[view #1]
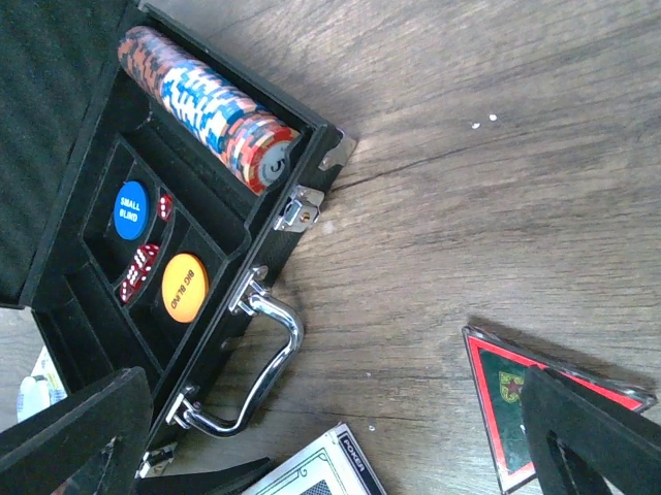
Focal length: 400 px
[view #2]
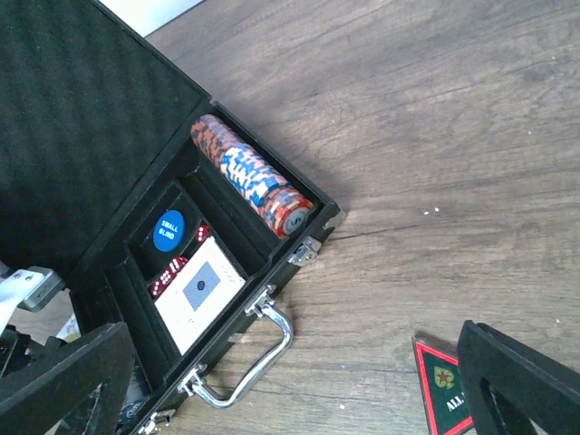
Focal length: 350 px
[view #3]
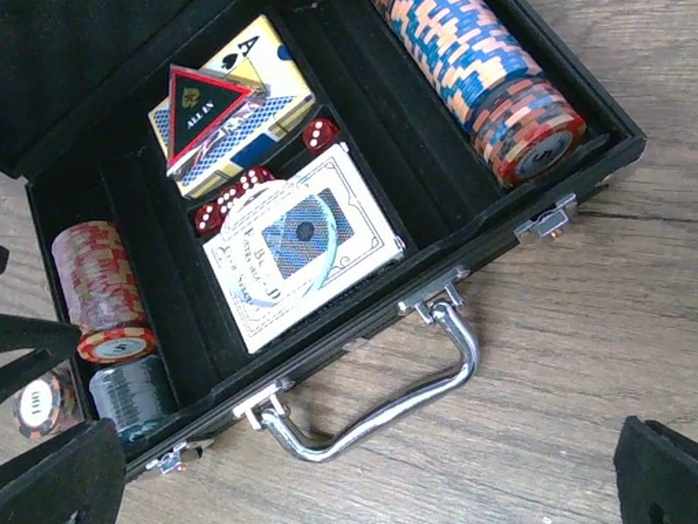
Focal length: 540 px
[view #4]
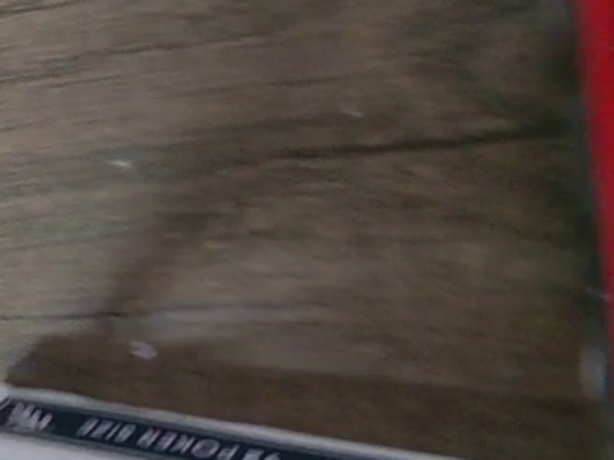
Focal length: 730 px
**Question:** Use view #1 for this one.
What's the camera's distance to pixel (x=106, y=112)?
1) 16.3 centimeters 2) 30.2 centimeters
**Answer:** 2) 30.2 centimeters

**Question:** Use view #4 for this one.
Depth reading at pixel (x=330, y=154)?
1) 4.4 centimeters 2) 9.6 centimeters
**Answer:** 2) 9.6 centimeters

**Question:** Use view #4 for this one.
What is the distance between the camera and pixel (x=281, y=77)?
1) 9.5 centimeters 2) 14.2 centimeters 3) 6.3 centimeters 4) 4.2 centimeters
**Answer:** 1) 9.5 centimeters

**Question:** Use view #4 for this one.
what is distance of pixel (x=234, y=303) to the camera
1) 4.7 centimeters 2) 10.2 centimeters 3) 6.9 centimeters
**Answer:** 2) 10.2 centimeters

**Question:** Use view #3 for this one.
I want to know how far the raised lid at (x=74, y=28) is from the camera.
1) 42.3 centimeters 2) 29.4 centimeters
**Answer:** 2) 29.4 centimeters

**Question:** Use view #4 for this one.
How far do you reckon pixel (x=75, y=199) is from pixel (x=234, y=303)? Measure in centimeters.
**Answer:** 2.8 centimeters

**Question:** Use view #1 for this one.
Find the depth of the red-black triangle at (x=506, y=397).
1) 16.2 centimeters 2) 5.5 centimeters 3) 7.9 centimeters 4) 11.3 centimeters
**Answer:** 1) 16.2 centimeters

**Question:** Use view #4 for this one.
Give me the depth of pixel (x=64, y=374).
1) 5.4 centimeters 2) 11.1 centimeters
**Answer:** 2) 11.1 centimeters

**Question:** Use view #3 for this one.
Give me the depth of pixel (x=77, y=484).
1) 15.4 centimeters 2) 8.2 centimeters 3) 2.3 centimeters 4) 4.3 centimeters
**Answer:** 2) 8.2 centimeters

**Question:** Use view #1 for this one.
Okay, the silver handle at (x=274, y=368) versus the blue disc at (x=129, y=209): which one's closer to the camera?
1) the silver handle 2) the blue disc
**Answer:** 1) the silver handle

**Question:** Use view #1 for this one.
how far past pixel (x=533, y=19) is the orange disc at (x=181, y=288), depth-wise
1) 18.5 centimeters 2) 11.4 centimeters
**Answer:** 2) 11.4 centimeters

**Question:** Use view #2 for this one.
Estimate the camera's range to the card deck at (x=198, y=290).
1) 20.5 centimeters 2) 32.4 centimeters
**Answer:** 2) 32.4 centimeters

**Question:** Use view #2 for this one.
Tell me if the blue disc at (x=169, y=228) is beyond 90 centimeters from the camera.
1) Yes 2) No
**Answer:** 2) No

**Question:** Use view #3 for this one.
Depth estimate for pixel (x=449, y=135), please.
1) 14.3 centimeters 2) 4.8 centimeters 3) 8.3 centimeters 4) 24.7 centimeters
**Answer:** 4) 24.7 centimeters

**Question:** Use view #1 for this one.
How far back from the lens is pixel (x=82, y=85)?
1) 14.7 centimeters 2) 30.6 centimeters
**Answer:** 2) 30.6 centimeters

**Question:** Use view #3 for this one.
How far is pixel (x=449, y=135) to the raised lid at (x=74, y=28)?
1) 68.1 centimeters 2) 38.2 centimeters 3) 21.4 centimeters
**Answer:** 3) 21.4 centimeters

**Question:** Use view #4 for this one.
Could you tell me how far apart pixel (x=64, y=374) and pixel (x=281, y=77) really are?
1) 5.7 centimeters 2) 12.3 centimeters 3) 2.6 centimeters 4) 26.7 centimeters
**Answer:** 1) 5.7 centimeters

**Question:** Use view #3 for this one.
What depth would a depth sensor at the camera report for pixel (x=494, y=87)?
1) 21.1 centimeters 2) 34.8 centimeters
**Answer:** 1) 21.1 centimeters

